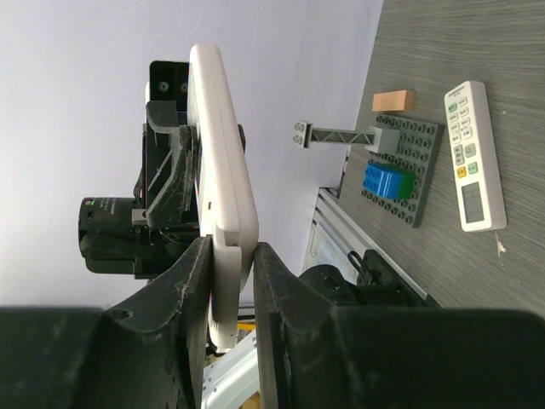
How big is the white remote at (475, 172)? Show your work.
Actual size ≈ 14.9 cm
Edges: (463, 82), (484, 230)
Size in pixels = √((484 - 463)² + (230 - 82)²) = 149 px
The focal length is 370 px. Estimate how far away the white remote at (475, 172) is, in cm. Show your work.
Distance from the camera = focal length · actual size / size in pixels = 370 · 14.9 / 149 = 37.0 cm
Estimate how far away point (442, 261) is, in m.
0.418
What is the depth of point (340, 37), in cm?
62.6
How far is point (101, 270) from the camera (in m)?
0.340
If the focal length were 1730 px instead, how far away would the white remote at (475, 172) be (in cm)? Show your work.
Distance from the camera = focal length · actual size / size in pixels = 1730 · 14.9 / 149 = 173.0 cm
